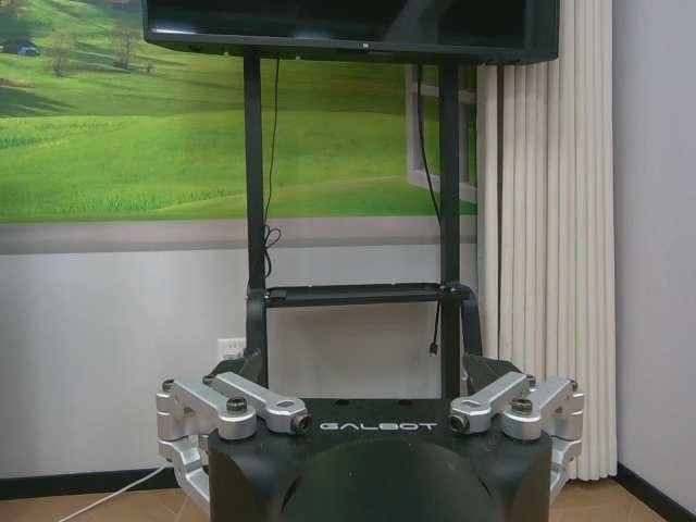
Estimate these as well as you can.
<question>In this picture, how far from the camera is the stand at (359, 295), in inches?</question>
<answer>39.2 in.</answer>
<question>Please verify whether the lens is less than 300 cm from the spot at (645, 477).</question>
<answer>Yes.</answer>
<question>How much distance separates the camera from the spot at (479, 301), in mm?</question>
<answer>1203 mm.</answer>
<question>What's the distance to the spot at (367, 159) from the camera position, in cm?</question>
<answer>123.4 cm.</answer>
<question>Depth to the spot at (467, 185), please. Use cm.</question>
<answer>126.4 cm.</answer>
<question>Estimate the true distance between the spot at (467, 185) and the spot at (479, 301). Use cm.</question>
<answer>34.7 cm.</answer>
